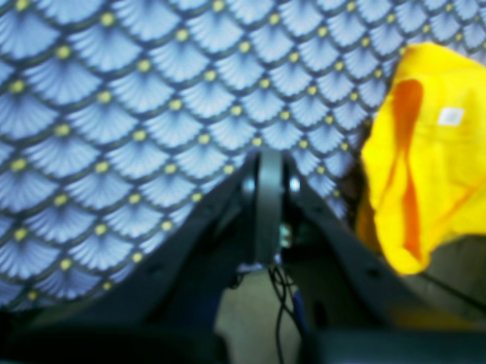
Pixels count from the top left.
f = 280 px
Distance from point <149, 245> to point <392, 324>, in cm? 16.7 cm
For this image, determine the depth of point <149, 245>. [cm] 18.9 cm
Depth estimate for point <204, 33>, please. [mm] 170 mm
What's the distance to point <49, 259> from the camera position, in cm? 17.3 cm
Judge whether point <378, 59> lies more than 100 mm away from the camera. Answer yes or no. yes
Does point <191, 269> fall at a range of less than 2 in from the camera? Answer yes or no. no
